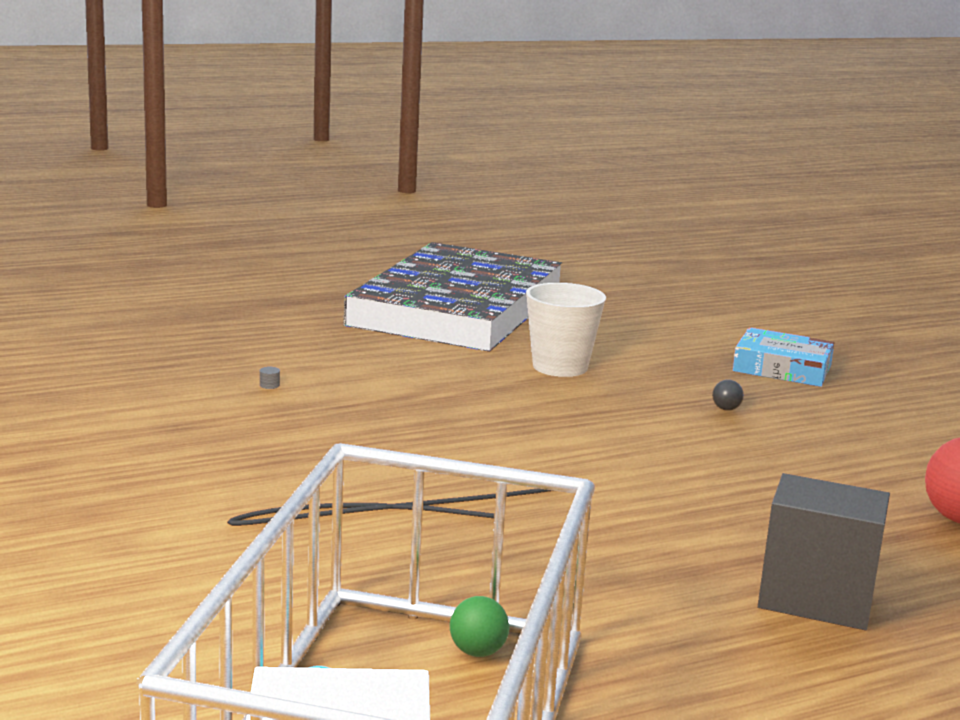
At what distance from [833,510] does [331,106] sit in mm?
1963

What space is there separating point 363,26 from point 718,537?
272.9 cm

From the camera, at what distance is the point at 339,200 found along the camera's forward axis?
209.1 centimetres

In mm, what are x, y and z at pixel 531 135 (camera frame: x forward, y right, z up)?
(2627, 94, 411)

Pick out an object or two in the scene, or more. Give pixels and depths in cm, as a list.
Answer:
- box [823,550]: 100.2 cm

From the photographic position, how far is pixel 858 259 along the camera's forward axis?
76.53 inches

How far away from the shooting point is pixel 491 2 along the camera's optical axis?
3765 mm

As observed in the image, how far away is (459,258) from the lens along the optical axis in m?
1.714

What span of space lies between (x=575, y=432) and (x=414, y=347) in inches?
10.30

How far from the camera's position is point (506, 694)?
27.30 inches

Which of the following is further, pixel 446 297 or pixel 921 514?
pixel 446 297

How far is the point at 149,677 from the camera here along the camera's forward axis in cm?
69.0

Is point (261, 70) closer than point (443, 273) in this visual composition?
No

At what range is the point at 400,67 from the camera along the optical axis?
10.809 feet

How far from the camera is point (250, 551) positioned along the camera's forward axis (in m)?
0.815

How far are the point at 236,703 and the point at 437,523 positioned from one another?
0.461 metres

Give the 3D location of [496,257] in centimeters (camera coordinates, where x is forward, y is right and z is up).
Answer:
(172.7, 2.0, 12.4)
